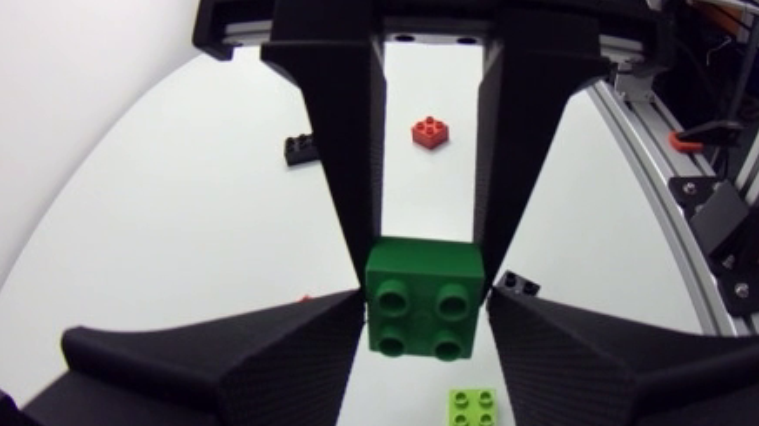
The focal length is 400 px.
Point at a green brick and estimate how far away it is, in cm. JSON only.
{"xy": [423, 296], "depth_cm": 10.4}
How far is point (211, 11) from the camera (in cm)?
10.9
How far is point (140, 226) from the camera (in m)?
0.396
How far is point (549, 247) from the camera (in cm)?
34.2
